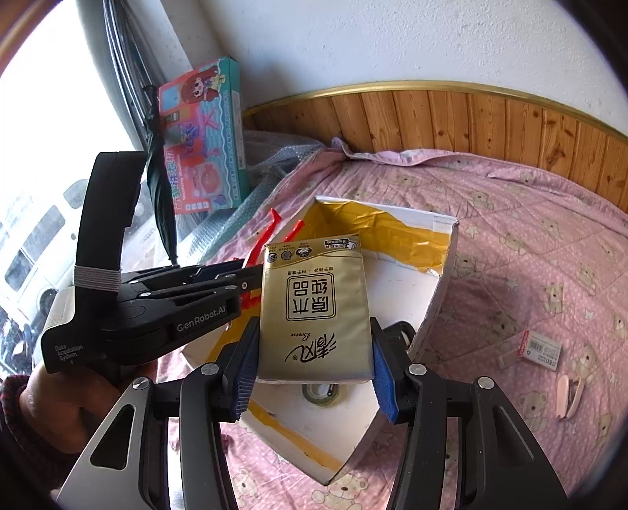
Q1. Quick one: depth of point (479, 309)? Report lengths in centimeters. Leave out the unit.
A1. 28.1

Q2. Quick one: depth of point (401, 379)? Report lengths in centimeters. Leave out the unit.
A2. 7.1

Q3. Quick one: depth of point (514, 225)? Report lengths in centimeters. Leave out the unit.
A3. 34.2

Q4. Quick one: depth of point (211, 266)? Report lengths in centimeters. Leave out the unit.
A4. 19.3

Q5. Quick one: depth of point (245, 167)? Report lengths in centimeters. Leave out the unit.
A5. 67.1

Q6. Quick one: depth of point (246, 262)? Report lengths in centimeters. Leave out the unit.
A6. 21.2

